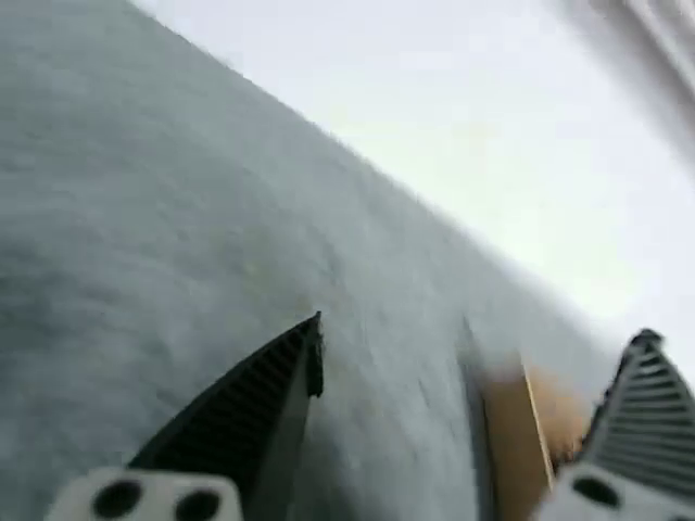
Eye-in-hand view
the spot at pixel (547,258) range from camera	588 mm.
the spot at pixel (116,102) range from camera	292 mm.
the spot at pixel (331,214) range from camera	378 mm.
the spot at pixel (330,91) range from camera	430 mm.
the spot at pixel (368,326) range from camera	328 mm.
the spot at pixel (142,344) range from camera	212 mm.
